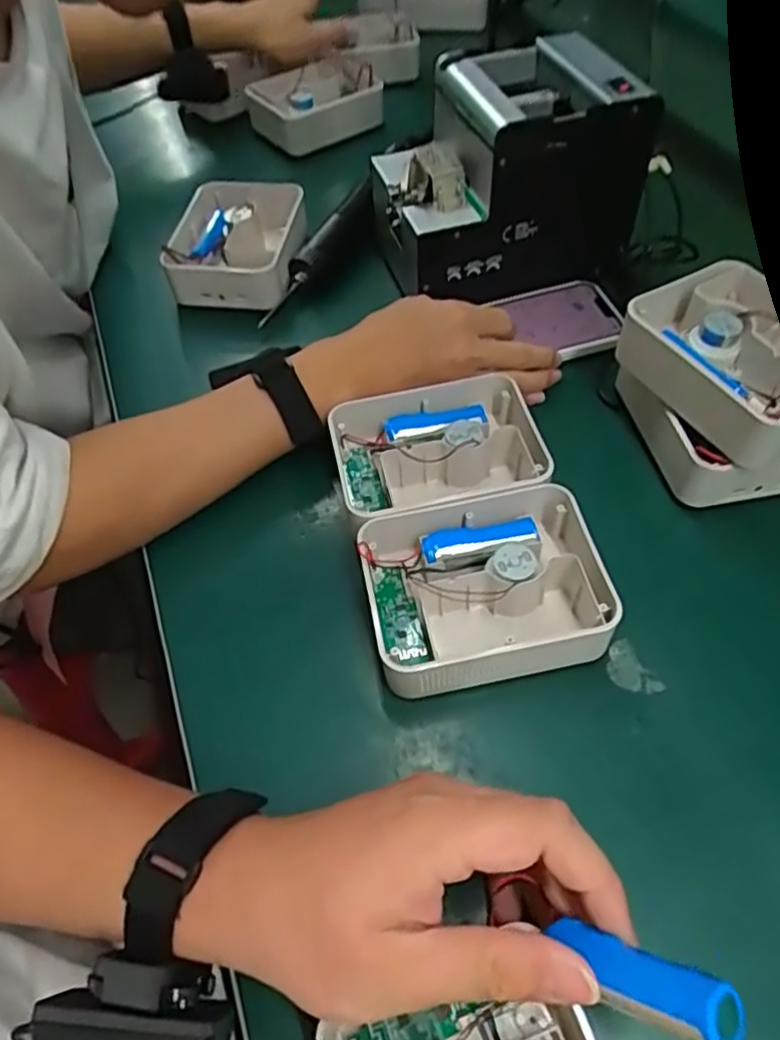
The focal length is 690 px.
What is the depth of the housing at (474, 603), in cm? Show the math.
Endpoints: (370, 617), (604, 565)
Physical span ≈ 13.6 cm
Apparent span = sqrt((604 - 370)^2 + (617 - 565)^2) = 240 px
Depth = focal length * physical span / apparent span = 690 * 13.6 / 240 = 39.1 cm
